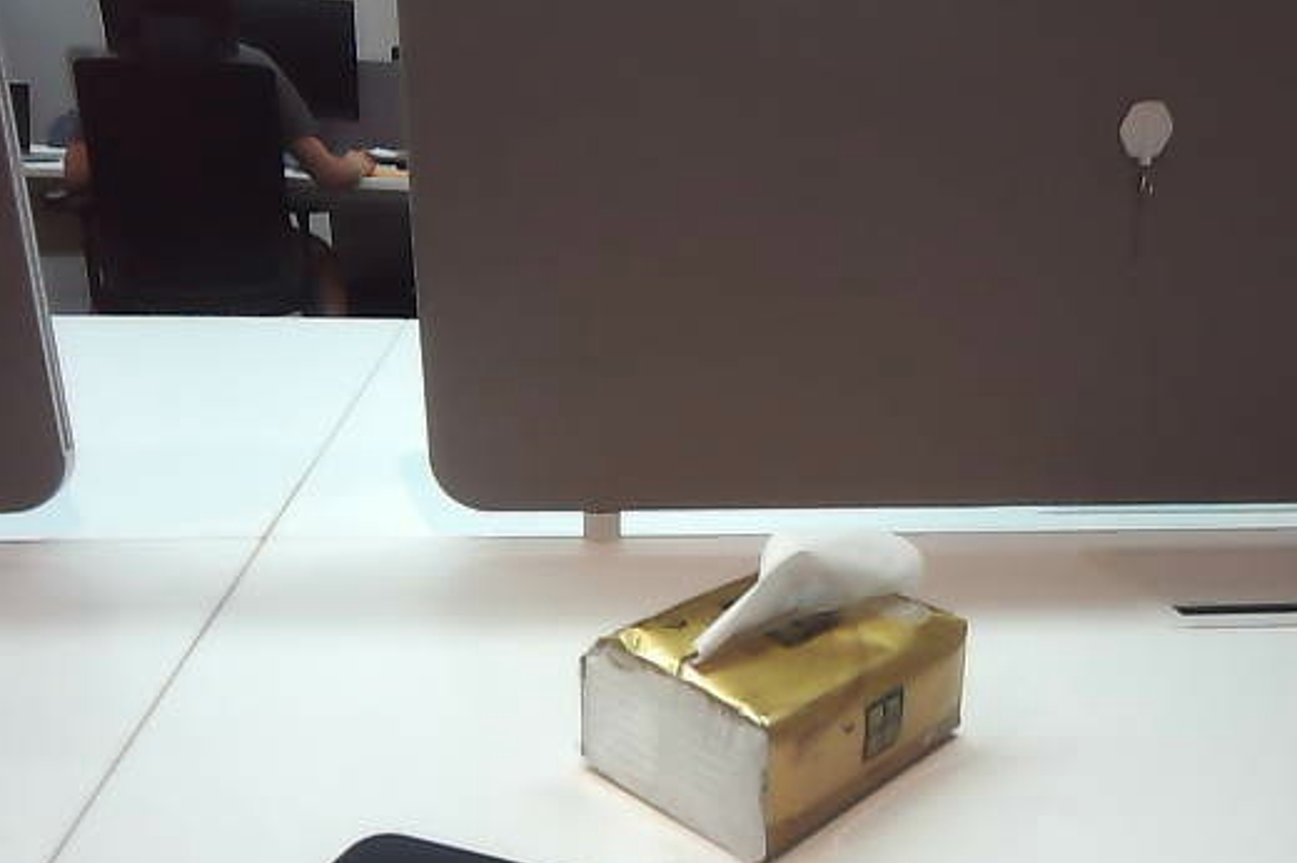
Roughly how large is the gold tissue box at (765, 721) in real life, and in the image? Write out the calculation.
Physical size: about 15.4 cm
Edges: (582, 700), (942, 742)
Size in pixels = sqrt((942 - 582)^2 + (742 - 700)^2) = 362 px
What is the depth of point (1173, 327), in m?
0.698
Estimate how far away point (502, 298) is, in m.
0.633
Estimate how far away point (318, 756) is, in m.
0.467
